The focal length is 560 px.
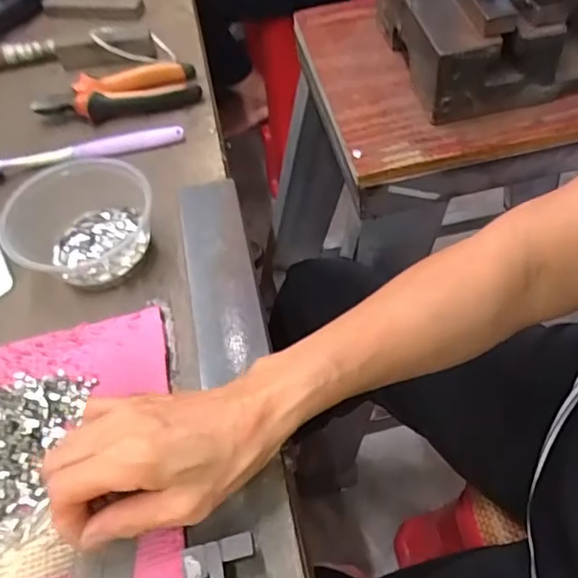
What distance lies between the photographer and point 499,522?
0.536 meters

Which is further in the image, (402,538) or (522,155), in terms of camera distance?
(402,538)

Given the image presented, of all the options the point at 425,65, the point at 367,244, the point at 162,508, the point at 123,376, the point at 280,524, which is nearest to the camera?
the point at 162,508

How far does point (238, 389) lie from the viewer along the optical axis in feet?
1.054

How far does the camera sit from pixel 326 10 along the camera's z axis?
712 mm

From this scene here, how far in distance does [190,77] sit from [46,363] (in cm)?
33.1

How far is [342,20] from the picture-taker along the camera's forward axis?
0.698m

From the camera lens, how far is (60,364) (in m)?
0.402

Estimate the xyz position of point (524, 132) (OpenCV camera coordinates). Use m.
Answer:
(0.237, -0.156, 0.543)

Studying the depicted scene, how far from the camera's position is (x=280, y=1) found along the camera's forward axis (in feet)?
4.057

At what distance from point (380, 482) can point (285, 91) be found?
2.795 ft

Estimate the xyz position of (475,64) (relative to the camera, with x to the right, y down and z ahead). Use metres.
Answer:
(0.177, -0.211, 0.517)

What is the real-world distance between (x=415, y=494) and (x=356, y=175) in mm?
676

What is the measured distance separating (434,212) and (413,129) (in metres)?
0.092

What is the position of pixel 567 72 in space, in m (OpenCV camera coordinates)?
(0.282, -0.218, 0.544)

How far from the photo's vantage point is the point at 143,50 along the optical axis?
2.028ft

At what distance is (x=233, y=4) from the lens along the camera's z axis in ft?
4.077

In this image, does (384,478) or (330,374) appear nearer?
(330,374)

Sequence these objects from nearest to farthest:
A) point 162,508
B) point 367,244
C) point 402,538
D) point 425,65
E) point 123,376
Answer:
point 162,508 → point 123,376 → point 425,65 → point 367,244 → point 402,538

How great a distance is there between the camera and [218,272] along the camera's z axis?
0.440 metres

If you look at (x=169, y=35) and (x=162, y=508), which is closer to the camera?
(x=162, y=508)

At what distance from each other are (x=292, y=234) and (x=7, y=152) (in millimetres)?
528
